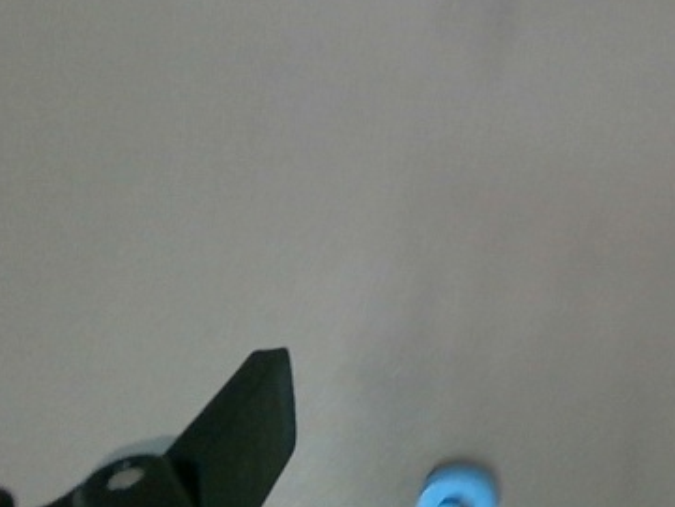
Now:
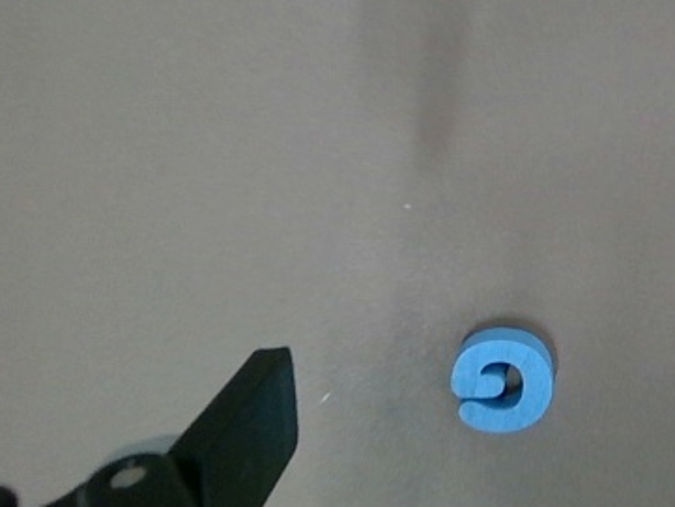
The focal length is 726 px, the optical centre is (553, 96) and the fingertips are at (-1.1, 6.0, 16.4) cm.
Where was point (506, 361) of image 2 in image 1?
[459, 496]
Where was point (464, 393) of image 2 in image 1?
out of view
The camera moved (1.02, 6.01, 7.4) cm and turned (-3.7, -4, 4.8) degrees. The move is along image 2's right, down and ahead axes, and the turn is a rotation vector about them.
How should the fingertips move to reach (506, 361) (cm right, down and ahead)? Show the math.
In image 1: (459, 496)
Lens distortion: small
With the camera's turn undone = (459, 496) rotated by (3.7, 4, -4.8) degrees = (543, 439)
Disparity in y = 439 - 361 = 78 px
Pixels from centre = 439 - 96 = 343 px
Depth = (focal length * move down - pixels from centre * move ahead) / disparity = (726 * 6.01 - 343 * 7.4) / 78 = (4363.26 - 2538.2) / 78 = 1825.06 / 78 = 23.4 cm
Right of the camera = (x - centre x) * depth / focal length = (506 - 553) * 23.4 / 726 = -1.5 cm
Down from the camera = (y - centre y) * depth / focal length = (361 - 96) * 23.4 / 726 = 8.5 cm
From the fingertips = (right, down, depth) - fingertips = (-1.5, 8.5, 23.4) - (-1.1, 6.0, 16.4) = (-0.4, 2.5, 7.0) cm
Is that point where the fingertips would close? no
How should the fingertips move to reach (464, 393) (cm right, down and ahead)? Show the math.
In image 1: out of view, so can't triangulate
Estimated depth: about 22.3 cm
Right of the camera = (x - centre x) * depth / focal length = (464 - 553) * 22.3 / 726 = -2.7 cm
Down from the camera = (y - centre y) * depth / focal length = (393 - 96) * 22.3 / 726 = 9.1 cm
From the fingertips = (right, down, depth) - fingertips = (-2.7, 9.1, 22.3) - (-1.1, 6.0, 16.4) = (-1.6, 3.1, 5.9) cm
Is that point where the fingertips would close? no
